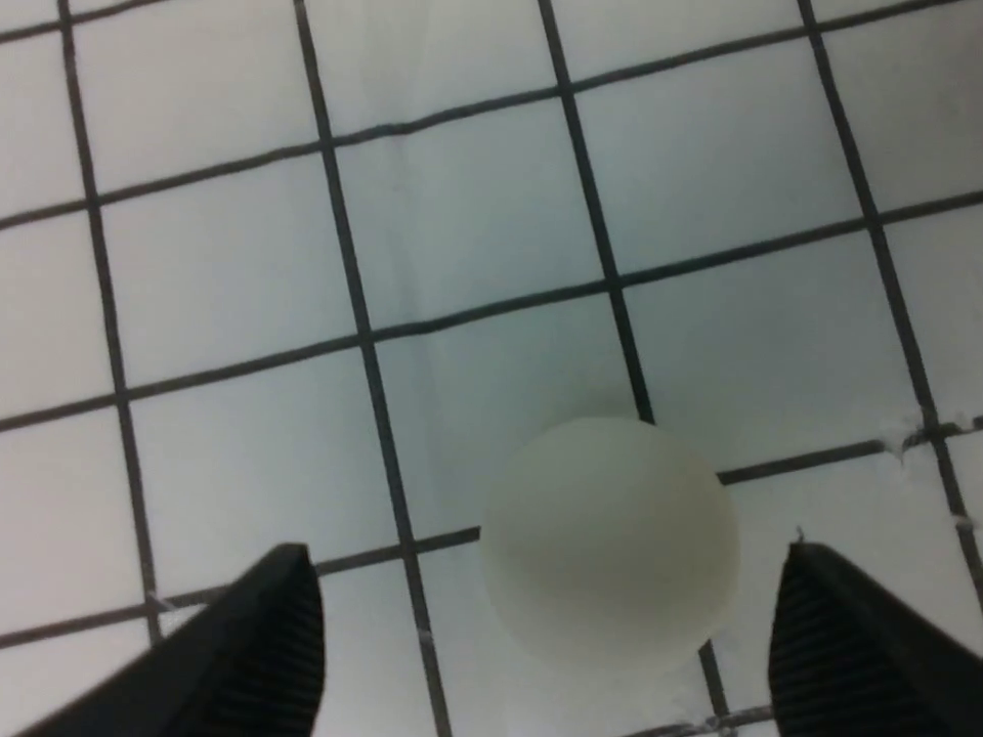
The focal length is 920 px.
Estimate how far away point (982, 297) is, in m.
0.17
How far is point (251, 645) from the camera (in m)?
0.09
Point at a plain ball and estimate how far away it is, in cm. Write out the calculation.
Location: (611, 549)
Endpoints: (481, 544), (738, 544)
Size in the image = 738 − 481 = 257 px
Real size ≈ 4.2 cm
Depth = focal length × real size / size in the image = 920 × 4.2 / 257 = 15.0 cm
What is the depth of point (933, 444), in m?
0.16
